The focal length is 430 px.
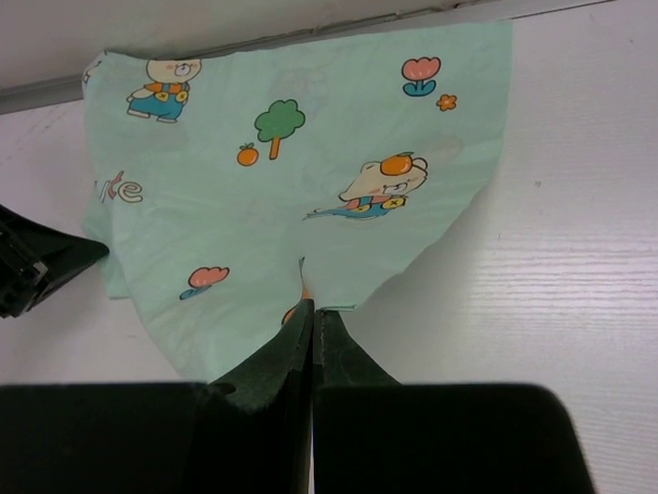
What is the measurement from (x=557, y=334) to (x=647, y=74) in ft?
0.644

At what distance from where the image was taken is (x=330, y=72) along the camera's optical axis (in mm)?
390

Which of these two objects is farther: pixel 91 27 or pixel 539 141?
pixel 91 27

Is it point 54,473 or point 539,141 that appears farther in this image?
point 539,141

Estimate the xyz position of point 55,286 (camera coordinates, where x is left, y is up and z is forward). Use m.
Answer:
(0.244, -0.035, 0.382)

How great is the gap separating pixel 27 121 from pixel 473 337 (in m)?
0.575

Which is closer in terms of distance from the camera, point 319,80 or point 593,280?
point 593,280

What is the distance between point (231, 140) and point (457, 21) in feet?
0.743

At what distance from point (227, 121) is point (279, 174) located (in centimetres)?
8.9

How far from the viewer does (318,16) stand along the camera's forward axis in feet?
1.354

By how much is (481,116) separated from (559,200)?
3.45 inches

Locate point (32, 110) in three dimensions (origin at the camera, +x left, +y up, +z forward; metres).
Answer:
(0.372, 0.171, 0.537)

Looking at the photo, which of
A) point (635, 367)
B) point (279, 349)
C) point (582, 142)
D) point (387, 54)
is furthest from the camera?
point (387, 54)

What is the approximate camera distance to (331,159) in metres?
0.361

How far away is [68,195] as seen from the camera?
46.5 cm

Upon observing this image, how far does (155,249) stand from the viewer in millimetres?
374

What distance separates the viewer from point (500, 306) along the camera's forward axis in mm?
286

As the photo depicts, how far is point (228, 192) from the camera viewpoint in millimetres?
385

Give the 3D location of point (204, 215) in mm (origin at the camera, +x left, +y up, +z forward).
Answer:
(110, 28, 380)

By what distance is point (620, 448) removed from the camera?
242 millimetres

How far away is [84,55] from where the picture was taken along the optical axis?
495mm

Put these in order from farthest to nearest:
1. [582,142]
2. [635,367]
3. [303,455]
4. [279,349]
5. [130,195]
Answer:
[130,195]
[582,142]
[635,367]
[279,349]
[303,455]

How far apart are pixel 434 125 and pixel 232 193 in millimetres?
181
